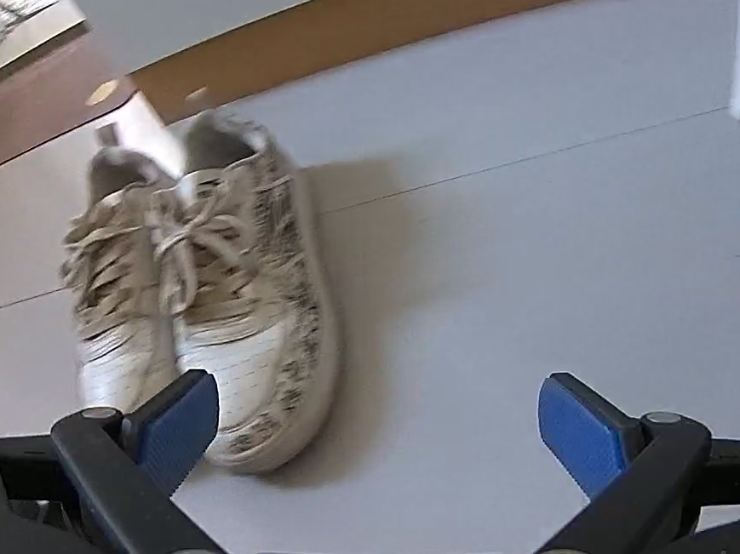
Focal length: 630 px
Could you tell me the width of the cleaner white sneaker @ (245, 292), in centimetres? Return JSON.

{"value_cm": 11.6}

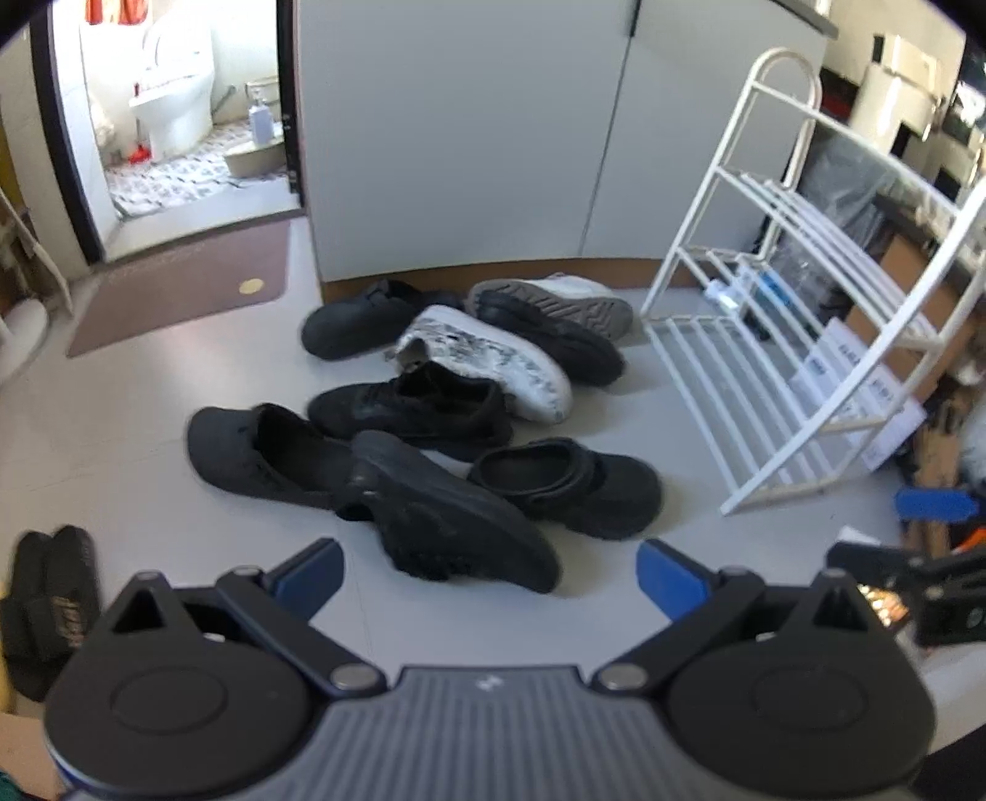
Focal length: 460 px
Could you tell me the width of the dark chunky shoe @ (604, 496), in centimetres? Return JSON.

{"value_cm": 10.2}

